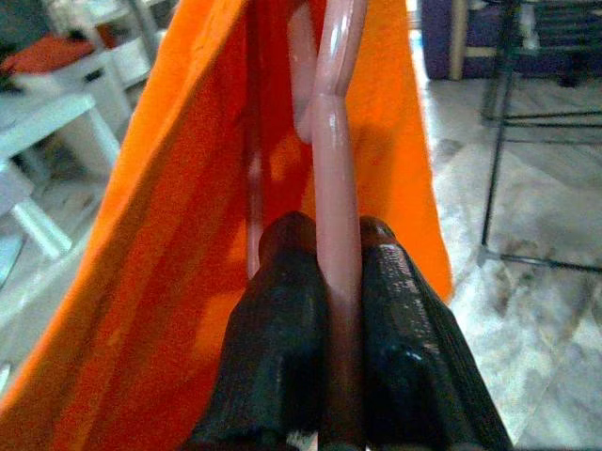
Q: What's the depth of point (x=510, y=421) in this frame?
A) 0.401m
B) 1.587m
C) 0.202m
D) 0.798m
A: D
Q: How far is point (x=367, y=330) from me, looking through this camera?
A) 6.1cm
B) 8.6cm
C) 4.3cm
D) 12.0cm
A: A
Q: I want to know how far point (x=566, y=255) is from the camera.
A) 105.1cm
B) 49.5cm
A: A
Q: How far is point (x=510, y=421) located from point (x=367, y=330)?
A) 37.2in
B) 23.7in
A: A
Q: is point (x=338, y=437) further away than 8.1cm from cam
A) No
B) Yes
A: A
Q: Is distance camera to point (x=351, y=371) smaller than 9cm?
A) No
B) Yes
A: B
